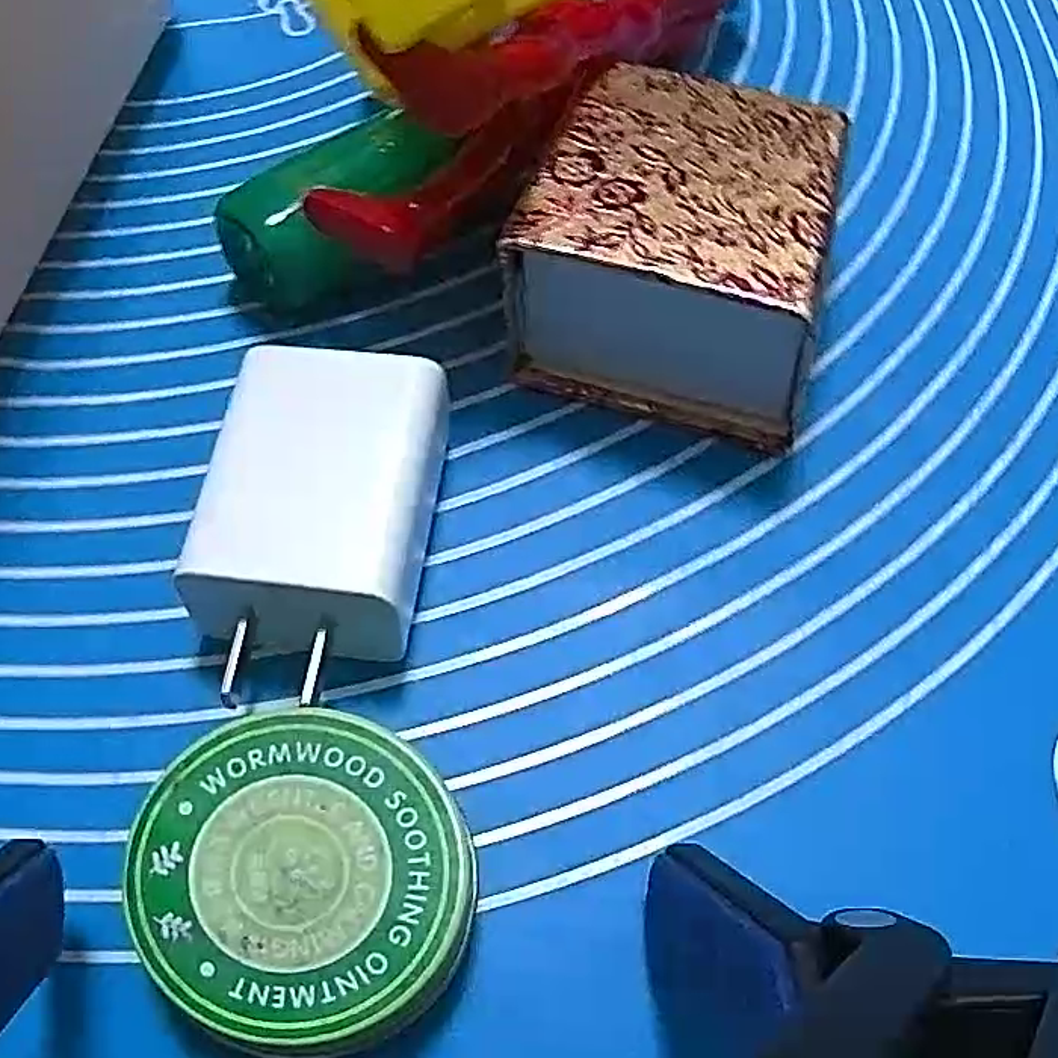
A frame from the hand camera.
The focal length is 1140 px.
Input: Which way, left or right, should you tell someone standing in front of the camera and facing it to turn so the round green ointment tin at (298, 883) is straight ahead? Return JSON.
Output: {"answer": "right"}
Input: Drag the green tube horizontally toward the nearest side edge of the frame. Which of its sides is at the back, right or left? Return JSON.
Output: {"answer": "right"}
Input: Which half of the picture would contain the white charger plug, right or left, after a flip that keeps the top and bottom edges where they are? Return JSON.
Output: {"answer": "right"}
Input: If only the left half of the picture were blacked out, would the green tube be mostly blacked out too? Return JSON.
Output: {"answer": "yes"}
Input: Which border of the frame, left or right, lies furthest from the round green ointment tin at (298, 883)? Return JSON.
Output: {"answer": "right"}
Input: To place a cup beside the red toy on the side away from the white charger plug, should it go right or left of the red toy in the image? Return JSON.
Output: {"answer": "right"}
